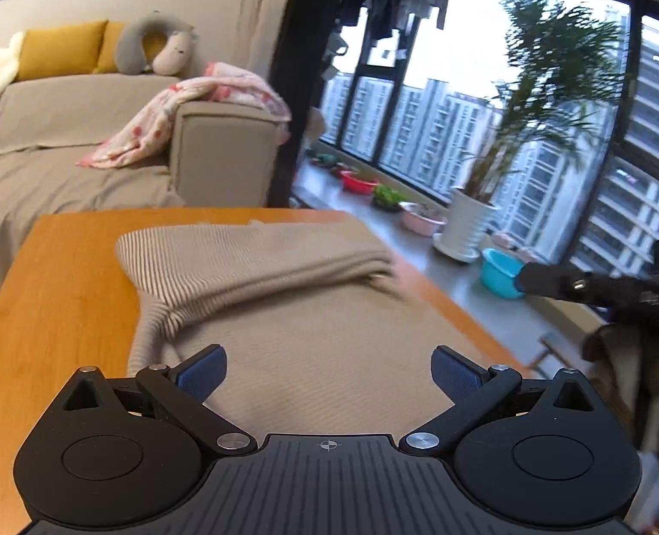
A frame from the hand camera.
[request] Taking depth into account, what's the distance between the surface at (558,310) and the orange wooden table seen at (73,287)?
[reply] Somewhere around 2.071 metres.
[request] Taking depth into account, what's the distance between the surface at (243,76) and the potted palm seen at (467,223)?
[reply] Somewhere around 1.485 metres.
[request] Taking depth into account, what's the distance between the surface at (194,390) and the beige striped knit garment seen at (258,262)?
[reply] Somewhere around 0.211 metres.
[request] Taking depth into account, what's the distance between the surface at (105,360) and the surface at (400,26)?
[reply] Somewhere around 2.884 metres.
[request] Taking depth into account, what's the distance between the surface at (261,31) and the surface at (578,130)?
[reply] Somewhere around 1.770 metres.
